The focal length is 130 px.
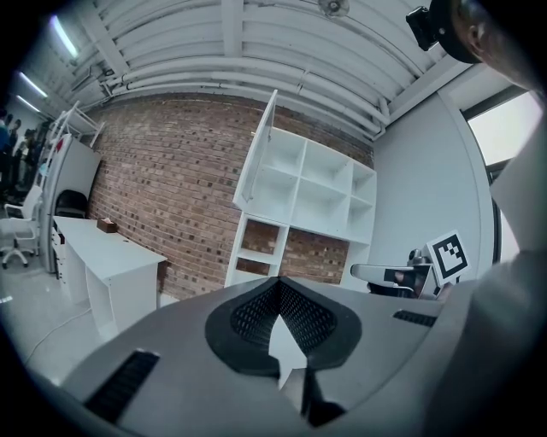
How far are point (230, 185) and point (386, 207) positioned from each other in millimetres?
1612

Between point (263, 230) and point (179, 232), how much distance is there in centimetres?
73.0

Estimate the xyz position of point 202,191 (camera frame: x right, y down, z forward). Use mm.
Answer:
(-617, -205, 1007)

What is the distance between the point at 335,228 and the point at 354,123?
1.51 m

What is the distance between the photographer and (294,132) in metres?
1.22

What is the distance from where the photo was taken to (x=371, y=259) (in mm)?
1174

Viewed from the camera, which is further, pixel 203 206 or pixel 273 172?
pixel 203 206

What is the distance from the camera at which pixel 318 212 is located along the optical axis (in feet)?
3.59

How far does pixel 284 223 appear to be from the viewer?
78.6 cm

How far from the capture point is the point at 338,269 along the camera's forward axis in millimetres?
1157

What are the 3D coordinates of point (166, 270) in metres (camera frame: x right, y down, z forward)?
(-0.961, 0.483, 0.885)

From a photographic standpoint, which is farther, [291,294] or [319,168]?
[319,168]

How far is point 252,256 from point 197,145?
1123mm

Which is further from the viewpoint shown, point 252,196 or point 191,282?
point 191,282

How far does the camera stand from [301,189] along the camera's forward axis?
1035 mm

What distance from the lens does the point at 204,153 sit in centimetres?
103.3

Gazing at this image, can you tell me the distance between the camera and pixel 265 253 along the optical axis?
41.18 inches
